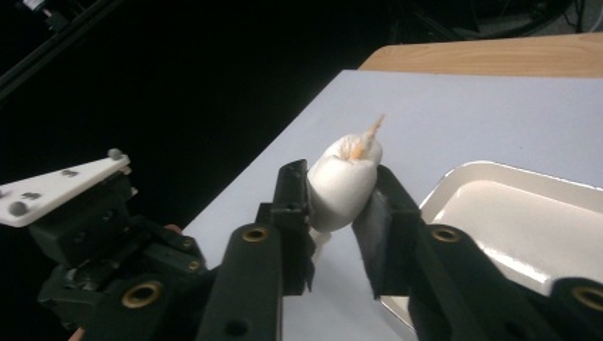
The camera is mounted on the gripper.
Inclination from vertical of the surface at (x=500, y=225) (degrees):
89
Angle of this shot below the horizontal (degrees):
34
